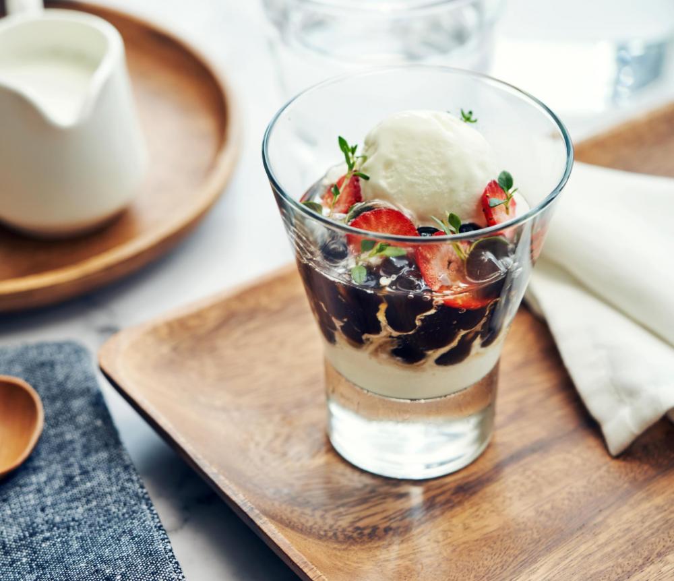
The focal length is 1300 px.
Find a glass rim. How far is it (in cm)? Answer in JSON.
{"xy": [421, 239], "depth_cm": 32.8}
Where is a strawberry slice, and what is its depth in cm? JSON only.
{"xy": [446, 273], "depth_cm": 34.1}
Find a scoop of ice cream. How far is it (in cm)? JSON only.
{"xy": [428, 166], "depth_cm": 35.8}
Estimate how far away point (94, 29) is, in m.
0.48
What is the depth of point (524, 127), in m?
0.39
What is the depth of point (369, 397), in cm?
39.0
